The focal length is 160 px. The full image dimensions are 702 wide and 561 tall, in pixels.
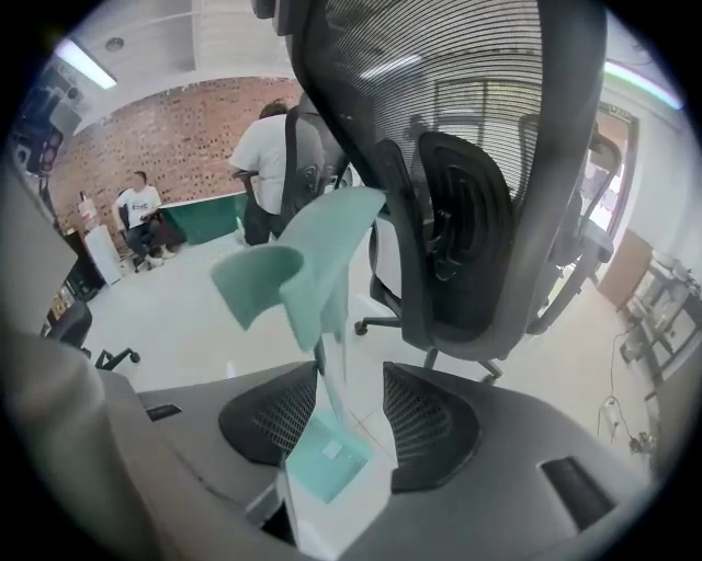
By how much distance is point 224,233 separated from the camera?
98.80 inches

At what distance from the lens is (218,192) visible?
256.2 cm

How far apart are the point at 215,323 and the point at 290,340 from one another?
638 mm

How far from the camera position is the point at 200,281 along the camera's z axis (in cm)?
144.6

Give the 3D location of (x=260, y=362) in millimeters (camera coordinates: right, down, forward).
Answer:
(-519, 501, 856)

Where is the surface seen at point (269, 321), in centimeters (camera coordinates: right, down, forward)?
(-56.2, 31.3, 109.8)

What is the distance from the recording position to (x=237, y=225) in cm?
260.5

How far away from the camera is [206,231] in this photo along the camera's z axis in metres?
2.28

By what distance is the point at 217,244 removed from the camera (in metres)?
2.19

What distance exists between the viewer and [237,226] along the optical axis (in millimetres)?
2621

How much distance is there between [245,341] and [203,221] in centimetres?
246.4

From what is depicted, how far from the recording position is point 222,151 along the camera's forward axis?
2.21 m

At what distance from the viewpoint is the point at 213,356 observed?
85.2 cm

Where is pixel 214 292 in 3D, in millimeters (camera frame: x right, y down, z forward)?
(-1248, 135, 1304)
